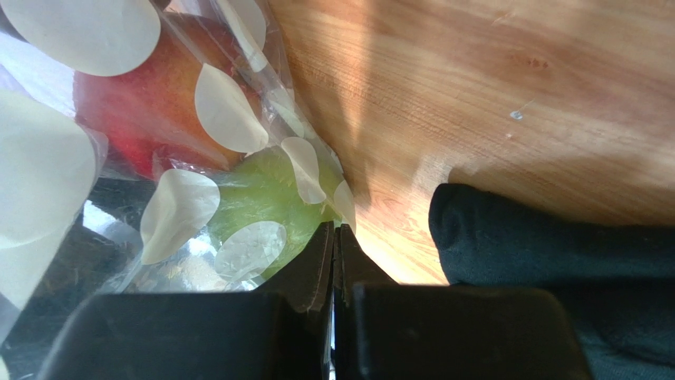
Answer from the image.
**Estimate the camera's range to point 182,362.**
Approx. 1.2 inches.

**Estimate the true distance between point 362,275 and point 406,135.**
Approx. 2.4 inches.

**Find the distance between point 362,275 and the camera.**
Approx. 3.5 inches.

